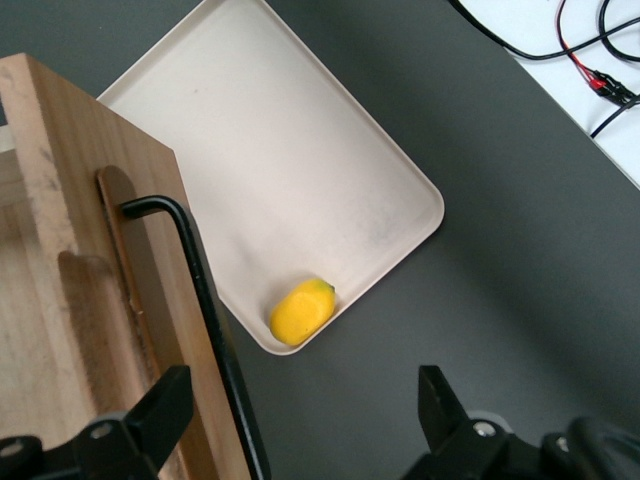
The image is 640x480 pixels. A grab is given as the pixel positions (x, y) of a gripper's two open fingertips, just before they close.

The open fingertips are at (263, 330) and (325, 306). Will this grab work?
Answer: No

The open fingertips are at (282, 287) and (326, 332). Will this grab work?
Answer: Yes

